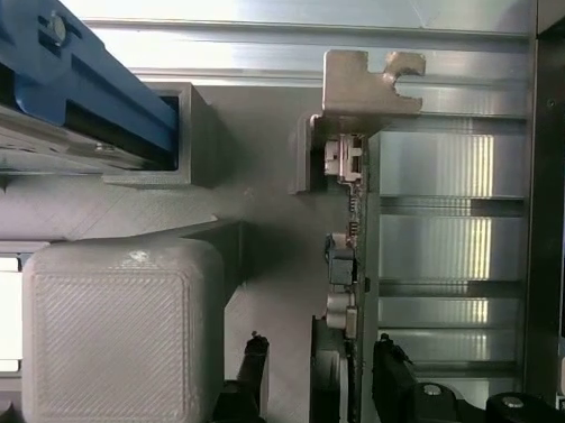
<question>How far apart, point to point, are the grey block at pixel (122, 337) and pixel (260, 191)? In centimeters, please. Roughly is fine.</question>
<answer>About 14 centimetres</answer>
<question>Work out how far the grey block at pixel (122, 337) is from the camera's viewpoint. In centimeters, please. Roughly is fine.</question>
<answer>About 6 centimetres</answer>
<question>Could you estimate how far pixel (485, 365) is from the camera? In centimeters, please. Roughly is fine.</question>
<answer>About 21 centimetres</answer>
